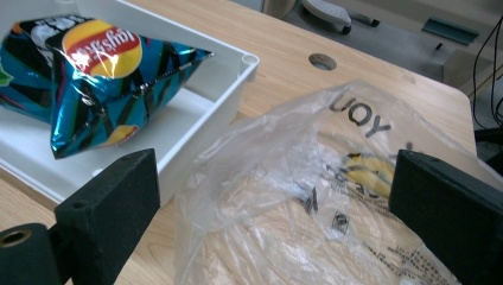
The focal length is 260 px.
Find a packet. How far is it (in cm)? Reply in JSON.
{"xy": [121, 71], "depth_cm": 21.0}
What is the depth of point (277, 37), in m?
0.47
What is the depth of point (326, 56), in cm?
45.4
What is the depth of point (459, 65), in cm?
147.7
